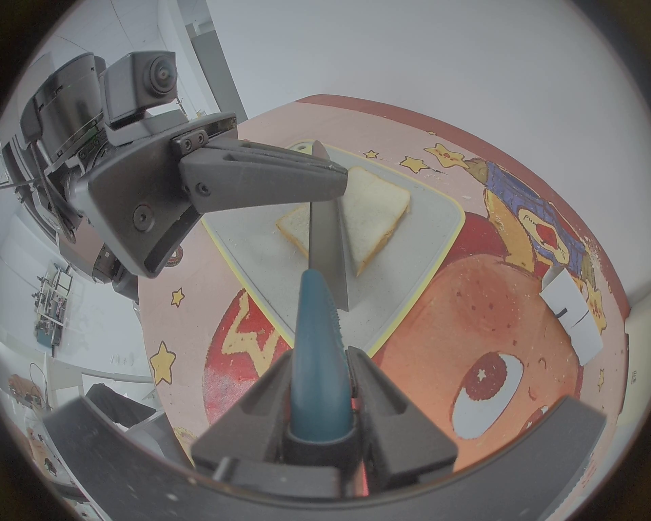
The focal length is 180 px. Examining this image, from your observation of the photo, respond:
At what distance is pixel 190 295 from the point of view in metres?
0.14

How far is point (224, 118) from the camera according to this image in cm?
9.1

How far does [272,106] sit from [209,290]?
3.187ft

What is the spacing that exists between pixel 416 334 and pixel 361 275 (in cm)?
5.8

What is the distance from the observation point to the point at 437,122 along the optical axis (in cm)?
26.6

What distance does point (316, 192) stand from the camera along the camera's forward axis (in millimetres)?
78

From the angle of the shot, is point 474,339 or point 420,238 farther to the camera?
point 420,238

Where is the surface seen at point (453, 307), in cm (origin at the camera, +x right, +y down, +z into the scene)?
(9.5, 3.5, 11.1)

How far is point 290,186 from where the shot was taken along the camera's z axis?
0.07 m

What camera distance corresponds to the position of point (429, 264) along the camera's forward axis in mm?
126

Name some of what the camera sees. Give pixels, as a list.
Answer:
- knife (328, 244)
- white folded card (572, 314)

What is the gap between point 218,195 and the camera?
0.07 metres

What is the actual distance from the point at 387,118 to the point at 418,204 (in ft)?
0.85

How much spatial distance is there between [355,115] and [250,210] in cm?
30.9

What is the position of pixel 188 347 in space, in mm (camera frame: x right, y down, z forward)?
(-120, 76, 121)

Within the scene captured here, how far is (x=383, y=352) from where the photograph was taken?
10.5 cm

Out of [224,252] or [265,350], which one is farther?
[224,252]

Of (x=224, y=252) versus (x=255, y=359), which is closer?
(x=255, y=359)
